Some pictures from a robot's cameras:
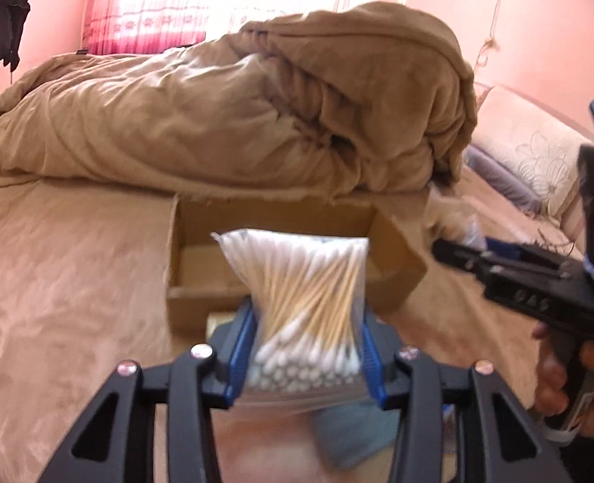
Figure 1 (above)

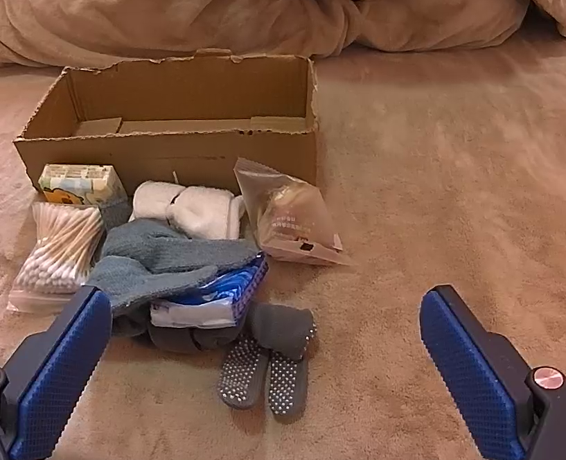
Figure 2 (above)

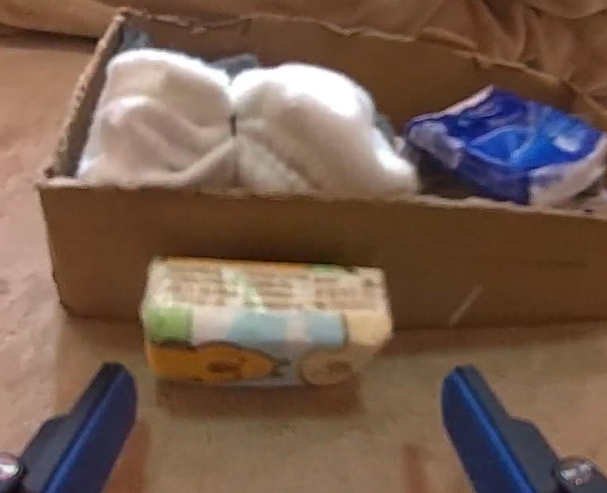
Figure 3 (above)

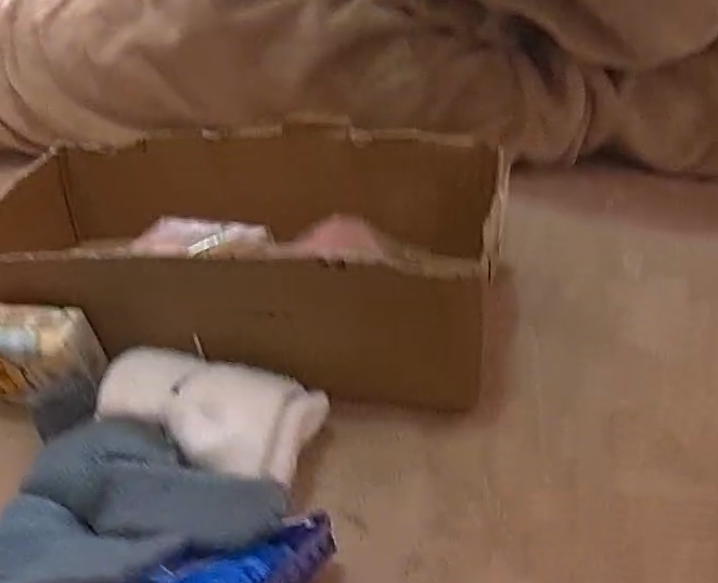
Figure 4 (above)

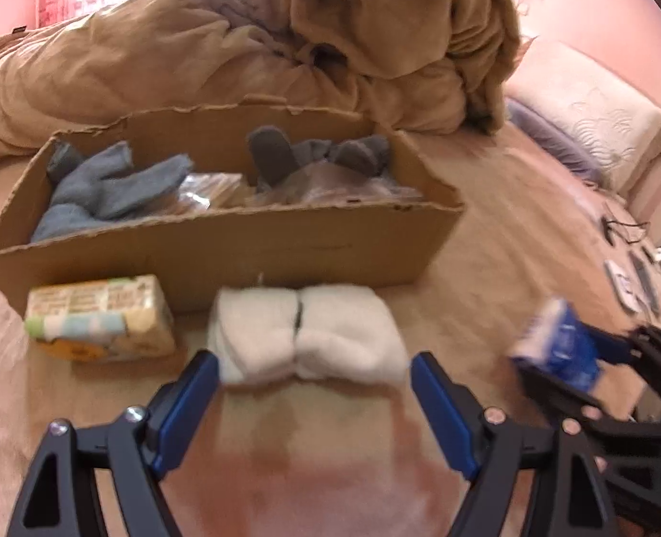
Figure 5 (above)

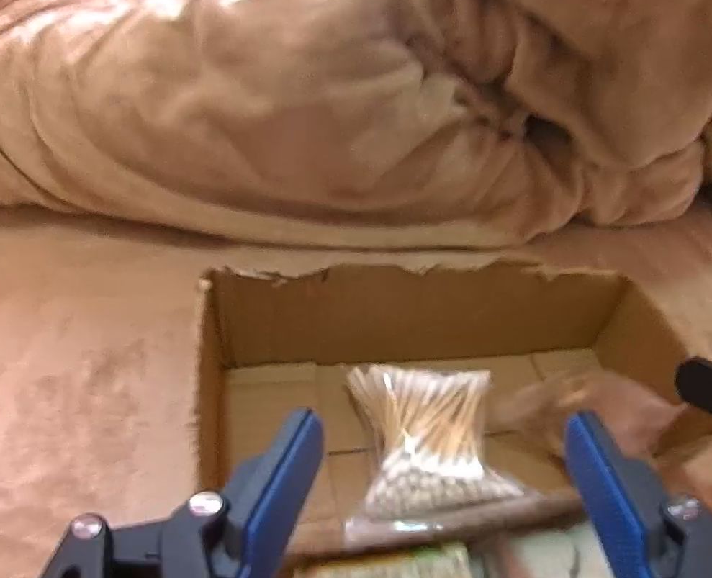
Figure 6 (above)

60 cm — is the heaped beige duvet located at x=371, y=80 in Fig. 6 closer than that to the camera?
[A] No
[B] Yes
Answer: B
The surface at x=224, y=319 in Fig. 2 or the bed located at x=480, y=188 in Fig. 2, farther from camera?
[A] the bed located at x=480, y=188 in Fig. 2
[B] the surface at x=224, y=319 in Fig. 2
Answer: A
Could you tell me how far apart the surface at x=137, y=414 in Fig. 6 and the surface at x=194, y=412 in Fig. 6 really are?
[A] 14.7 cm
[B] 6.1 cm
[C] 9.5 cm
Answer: C
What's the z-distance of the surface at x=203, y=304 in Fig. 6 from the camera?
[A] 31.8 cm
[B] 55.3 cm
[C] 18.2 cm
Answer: C
